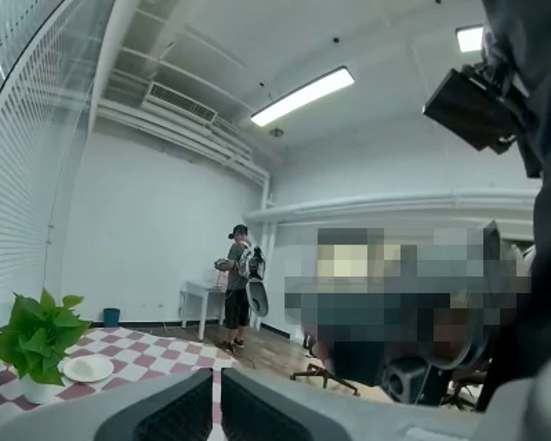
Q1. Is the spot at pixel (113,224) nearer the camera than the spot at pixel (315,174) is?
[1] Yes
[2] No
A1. [1]

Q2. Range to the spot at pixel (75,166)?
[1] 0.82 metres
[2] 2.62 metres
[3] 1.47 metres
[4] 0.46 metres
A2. [3]

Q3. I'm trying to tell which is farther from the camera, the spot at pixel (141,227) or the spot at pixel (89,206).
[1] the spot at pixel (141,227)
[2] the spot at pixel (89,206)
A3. [1]

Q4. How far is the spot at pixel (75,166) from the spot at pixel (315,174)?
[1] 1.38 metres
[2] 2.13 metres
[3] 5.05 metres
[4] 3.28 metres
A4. [4]

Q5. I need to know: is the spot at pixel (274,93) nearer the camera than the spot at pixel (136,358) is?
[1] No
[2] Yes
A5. [1]

